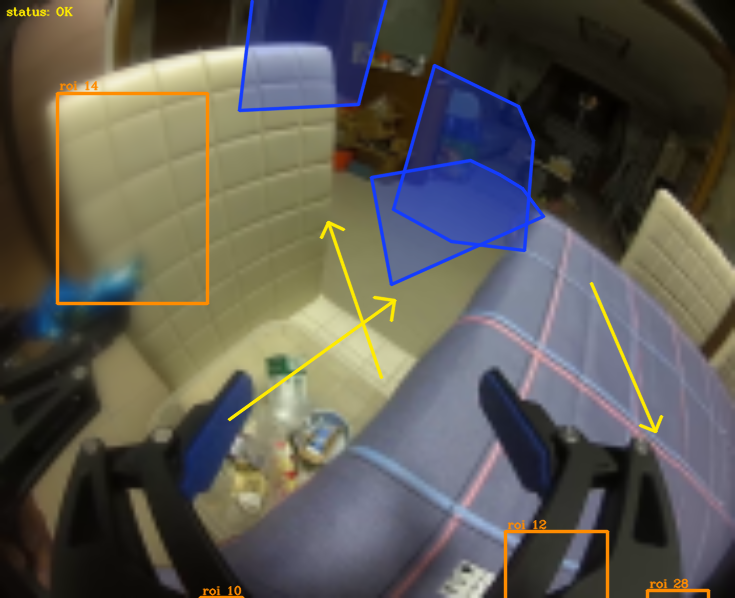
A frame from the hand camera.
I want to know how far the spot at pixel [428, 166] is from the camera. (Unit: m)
That's 2.121 metres.

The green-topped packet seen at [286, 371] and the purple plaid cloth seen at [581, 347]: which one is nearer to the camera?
Closer: the purple plaid cloth

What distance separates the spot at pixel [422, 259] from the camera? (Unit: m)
The spot at pixel [422, 259] sits about 1.564 metres away.

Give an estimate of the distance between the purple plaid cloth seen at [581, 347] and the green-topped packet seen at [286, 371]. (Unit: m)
Straight line: 0.364 metres.

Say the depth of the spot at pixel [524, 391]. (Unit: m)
Its depth is about 0.208 metres.

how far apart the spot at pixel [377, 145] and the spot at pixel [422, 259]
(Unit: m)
Looks like 1.039 metres.

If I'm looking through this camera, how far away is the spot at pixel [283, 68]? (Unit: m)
Its depth is about 0.274 metres.

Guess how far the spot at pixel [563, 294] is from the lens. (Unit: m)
It's 0.309 metres away.

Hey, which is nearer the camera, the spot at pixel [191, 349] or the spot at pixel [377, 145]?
Closer: the spot at pixel [191, 349]

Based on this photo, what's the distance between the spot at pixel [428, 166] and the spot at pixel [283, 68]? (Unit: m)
Best guess: 2.081 metres.

